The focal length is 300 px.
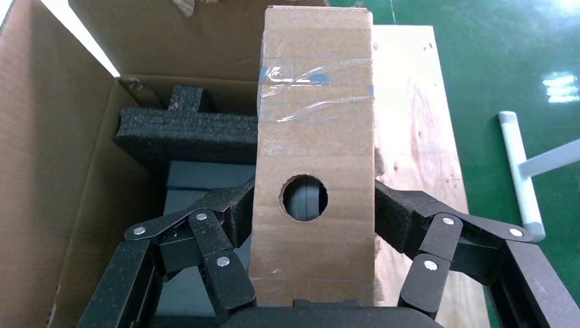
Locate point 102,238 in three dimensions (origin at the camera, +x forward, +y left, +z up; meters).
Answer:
(0.382, 0.244, -0.092)

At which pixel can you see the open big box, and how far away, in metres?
(48,177), 0.292 metres

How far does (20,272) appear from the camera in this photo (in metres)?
0.267

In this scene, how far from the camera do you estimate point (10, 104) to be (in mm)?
250

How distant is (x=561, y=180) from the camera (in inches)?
45.70

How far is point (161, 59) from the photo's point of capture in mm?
372

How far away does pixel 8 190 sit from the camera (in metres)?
0.251

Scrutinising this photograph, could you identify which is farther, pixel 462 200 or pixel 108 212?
pixel 462 200

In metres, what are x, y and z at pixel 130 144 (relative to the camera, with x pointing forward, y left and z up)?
(0.404, 0.219, 0.031)

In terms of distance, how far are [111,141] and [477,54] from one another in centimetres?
150.9

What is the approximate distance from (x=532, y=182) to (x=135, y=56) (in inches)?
54.71

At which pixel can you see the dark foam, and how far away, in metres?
(172, 126), 0.388 metres

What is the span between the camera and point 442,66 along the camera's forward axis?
1.301 metres

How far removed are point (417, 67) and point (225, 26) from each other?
3.313 ft

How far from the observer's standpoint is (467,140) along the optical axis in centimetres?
120.9

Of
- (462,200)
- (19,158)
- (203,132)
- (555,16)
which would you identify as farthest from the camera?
(555,16)

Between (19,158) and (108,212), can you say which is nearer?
(19,158)

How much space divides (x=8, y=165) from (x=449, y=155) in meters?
1.143

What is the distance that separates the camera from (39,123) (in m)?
0.279
